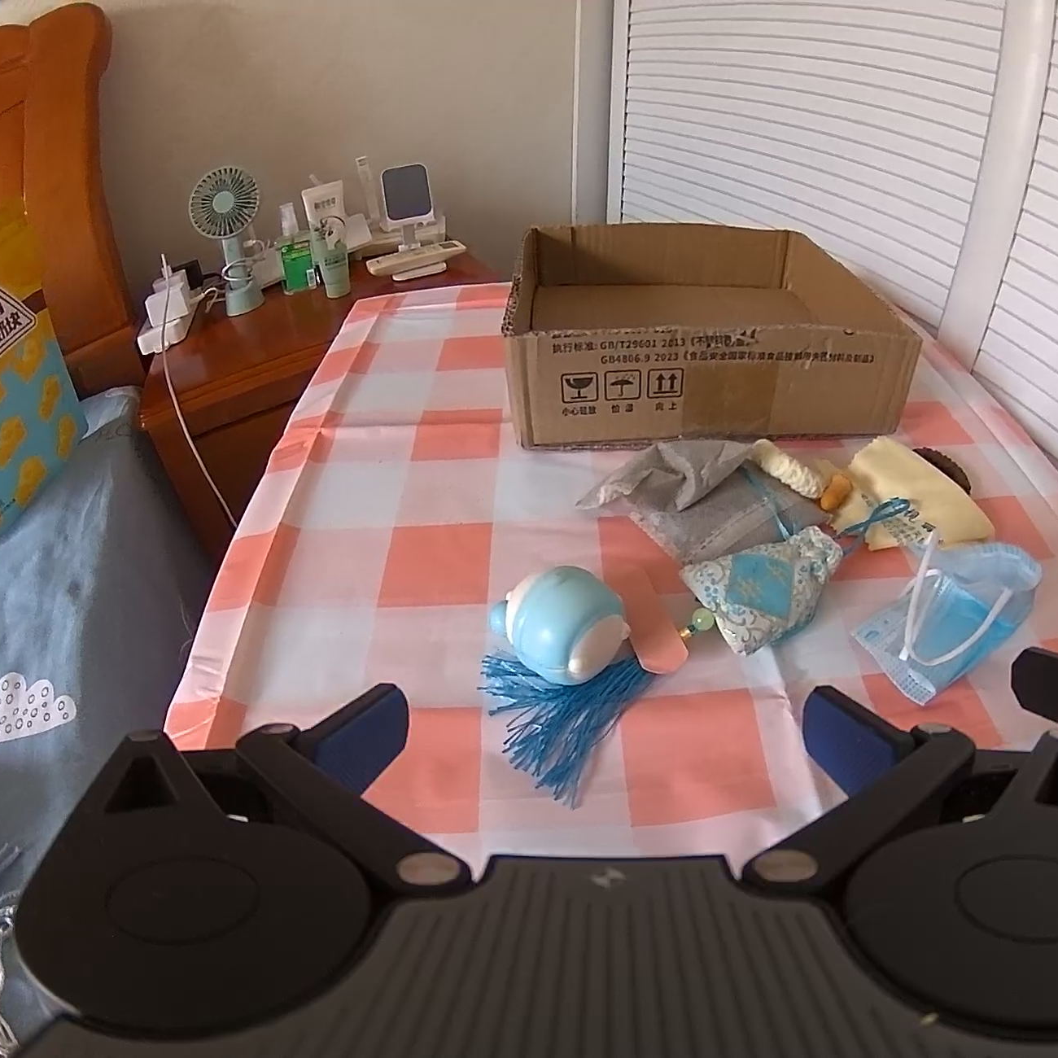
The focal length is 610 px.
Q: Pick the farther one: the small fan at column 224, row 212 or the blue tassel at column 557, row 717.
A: small fan
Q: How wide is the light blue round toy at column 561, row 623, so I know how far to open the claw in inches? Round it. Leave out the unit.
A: 2
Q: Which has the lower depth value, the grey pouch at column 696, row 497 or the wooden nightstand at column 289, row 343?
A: grey pouch
